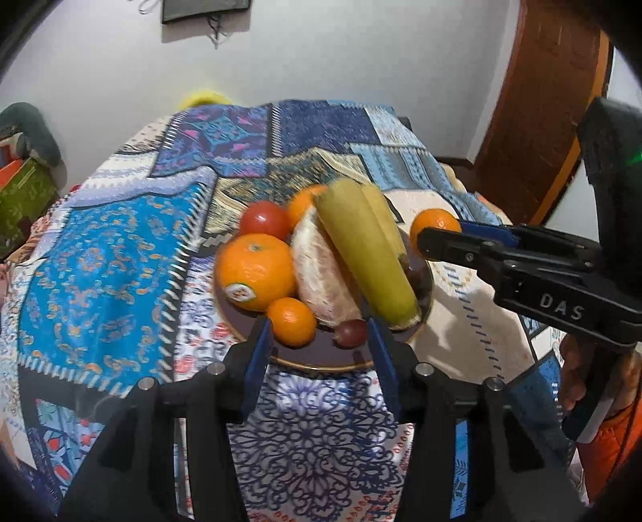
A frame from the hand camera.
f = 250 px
So how far away from us is the peeled pomelo @ (321, 276) in this picture?
16.0 centimeters
Please tell me the depth of the dark round plate @ (321, 359) as seen from the camera.
15.0 centimeters
closest to cam between point (376, 431) and the patchwork blue cloth @ (111, 257)?
Point (376, 431)
Which one is more distant from the lens: point (337, 197) or the tomato @ (265, 221)?
The tomato @ (265, 221)
